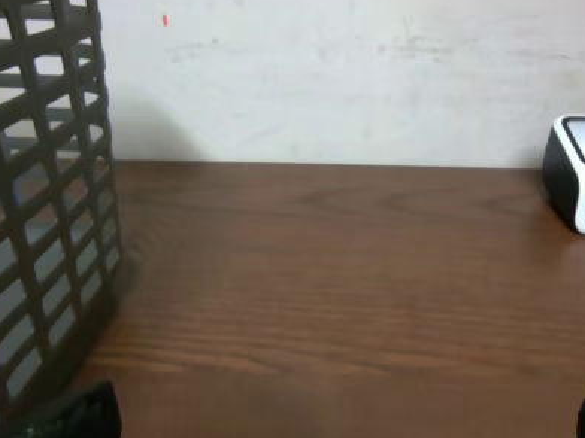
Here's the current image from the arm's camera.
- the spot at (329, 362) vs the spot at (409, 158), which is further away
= spot at (409, 158)
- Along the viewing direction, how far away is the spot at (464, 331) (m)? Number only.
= 0.343
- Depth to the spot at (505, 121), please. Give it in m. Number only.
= 0.565
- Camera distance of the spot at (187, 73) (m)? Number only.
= 0.581
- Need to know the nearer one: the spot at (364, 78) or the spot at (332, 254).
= spot at (332, 254)
